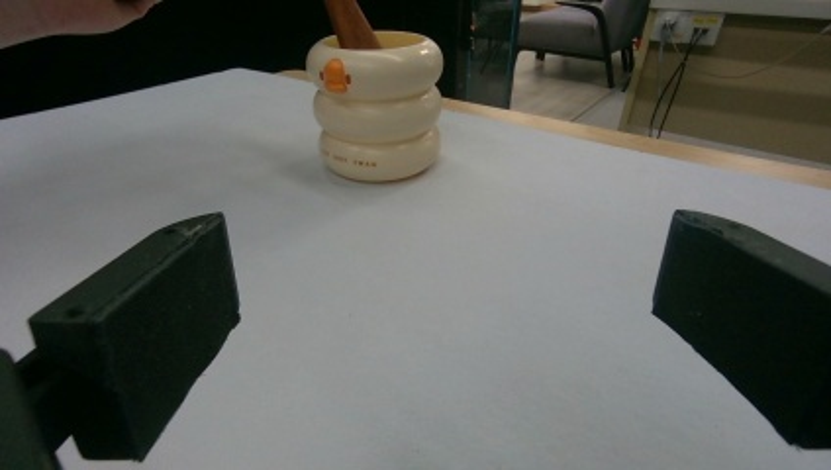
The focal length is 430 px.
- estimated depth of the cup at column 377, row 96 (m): 0.301
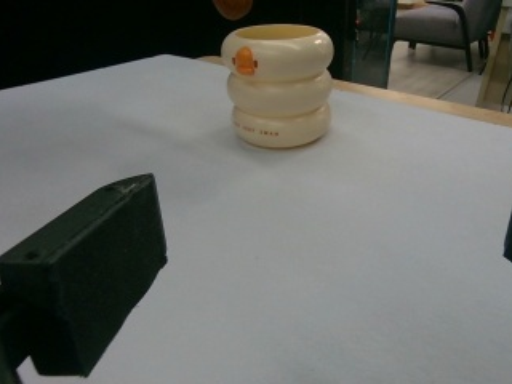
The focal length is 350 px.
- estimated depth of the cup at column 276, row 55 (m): 0.289
